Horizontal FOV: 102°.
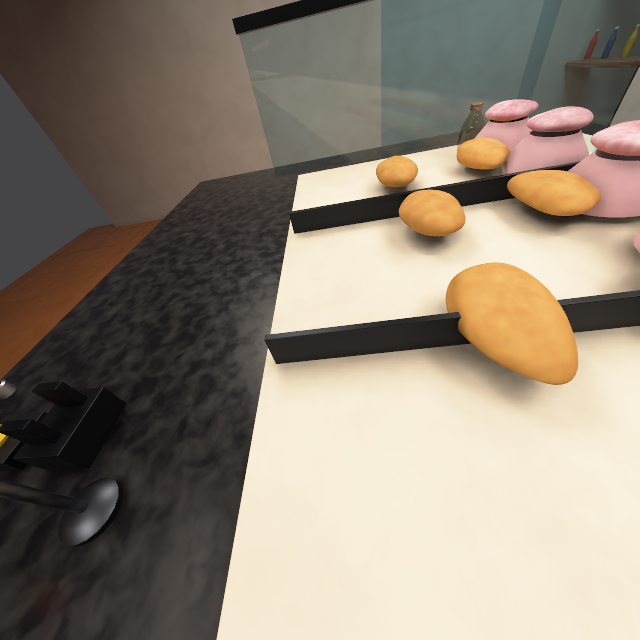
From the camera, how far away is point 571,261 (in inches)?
24.47

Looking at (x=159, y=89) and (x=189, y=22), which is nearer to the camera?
(x=189, y=22)

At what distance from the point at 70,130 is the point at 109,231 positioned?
4.655ft

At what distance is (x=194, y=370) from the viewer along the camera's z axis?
60.3 cm

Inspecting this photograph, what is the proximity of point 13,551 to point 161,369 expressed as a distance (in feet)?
1.12

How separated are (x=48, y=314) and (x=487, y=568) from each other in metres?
4.04

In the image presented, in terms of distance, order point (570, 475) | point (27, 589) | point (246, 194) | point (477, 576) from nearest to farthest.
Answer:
point (477, 576)
point (570, 475)
point (27, 589)
point (246, 194)

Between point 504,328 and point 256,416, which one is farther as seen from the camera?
point 256,416

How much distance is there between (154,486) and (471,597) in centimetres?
47.2

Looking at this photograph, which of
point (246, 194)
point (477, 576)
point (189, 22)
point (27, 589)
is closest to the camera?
point (477, 576)

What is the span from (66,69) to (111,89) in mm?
481

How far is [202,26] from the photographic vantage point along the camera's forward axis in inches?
114.42

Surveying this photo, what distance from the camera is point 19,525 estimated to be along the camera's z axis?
0.43m

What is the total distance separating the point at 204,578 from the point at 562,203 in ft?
3.46

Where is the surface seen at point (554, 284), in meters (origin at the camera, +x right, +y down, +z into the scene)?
(0.529, -0.080, 0.578)

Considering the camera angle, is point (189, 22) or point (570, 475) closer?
point (570, 475)

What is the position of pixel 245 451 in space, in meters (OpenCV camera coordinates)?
(-0.131, 0.231, 0.451)

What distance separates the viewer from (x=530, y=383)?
43.2 centimetres

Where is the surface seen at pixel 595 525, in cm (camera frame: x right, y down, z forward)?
(32.5, 24.2, 30.2)

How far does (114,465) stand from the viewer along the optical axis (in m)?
0.47

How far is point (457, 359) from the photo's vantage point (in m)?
0.49

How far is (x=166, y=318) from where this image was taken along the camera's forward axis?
0.77 meters

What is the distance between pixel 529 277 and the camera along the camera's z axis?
0.46 m
